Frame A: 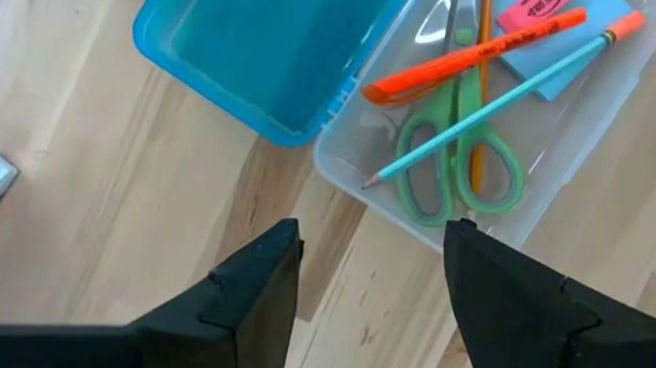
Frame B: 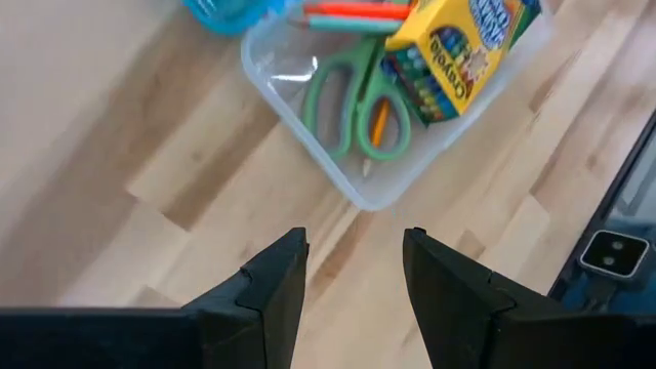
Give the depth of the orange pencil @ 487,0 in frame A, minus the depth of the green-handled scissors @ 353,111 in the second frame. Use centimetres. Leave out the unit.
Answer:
3.8
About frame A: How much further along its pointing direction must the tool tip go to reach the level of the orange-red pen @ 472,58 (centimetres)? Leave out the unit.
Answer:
16.6
